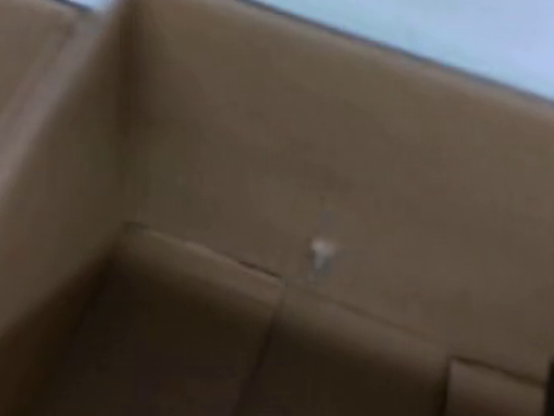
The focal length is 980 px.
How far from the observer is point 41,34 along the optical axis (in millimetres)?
391

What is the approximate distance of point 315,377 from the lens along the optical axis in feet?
1.501

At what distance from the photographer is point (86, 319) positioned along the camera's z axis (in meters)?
0.453

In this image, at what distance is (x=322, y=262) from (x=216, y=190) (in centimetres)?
5.9

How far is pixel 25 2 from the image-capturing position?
38.4cm

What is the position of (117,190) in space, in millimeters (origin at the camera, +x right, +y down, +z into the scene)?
(-69, -7, 425)

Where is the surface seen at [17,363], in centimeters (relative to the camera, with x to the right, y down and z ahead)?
(-9.7, 5.8, 37.4)

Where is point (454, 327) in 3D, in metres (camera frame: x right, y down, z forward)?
(0.081, 0.055, 0.454)

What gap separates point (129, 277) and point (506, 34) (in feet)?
0.716

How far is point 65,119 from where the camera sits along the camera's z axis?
322 mm

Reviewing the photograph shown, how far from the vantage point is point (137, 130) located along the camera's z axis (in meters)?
0.406

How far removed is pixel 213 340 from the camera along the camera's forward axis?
45.9 cm

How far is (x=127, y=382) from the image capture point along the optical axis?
442mm

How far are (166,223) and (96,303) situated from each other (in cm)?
4.8

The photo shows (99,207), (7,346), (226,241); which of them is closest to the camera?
(7,346)

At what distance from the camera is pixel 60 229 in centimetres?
36.3

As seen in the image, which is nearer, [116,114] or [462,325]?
[116,114]

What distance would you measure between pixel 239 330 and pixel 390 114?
0.492 feet

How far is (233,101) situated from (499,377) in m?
0.193

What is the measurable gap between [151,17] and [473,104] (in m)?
0.120

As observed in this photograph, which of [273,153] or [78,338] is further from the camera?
[78,338]

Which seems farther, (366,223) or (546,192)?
(366,223)

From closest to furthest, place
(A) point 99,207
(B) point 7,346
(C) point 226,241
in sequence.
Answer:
(B) point 7,346
(A) point 99,207
(C) point 226,241
